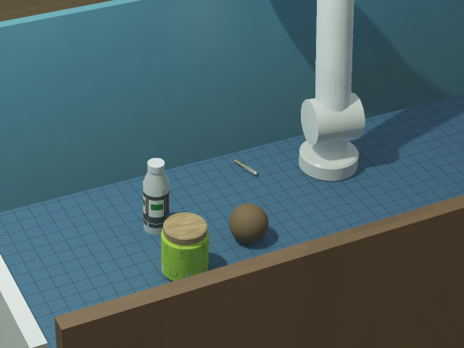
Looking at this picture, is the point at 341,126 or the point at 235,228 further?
the point at 341,126

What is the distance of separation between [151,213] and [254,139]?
1.724 ft

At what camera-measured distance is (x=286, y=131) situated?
2.535m

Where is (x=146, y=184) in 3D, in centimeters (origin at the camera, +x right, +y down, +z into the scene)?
(-14.9, 1.8, 200.9)

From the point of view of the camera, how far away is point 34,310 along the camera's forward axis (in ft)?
6.191

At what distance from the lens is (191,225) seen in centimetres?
192.8

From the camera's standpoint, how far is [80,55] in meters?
2.182

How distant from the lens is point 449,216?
126.7 cm

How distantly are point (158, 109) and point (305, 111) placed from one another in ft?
1.061

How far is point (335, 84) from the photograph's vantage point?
2.130m

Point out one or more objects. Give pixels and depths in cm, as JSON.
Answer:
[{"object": "ball", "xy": [249, 222], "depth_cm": 200.6}, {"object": "jar", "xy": [184, 246], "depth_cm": 190.7}]

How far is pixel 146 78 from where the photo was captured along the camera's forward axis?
2282 millimetres

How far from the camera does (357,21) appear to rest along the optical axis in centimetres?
245.7

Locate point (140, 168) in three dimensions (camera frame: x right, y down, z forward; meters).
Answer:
(-0.191, -0.011, 2.399)

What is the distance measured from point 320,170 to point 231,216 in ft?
0.836

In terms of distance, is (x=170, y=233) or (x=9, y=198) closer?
(x=170, y=233)

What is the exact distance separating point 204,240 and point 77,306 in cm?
23.5

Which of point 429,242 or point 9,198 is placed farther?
point 9,198
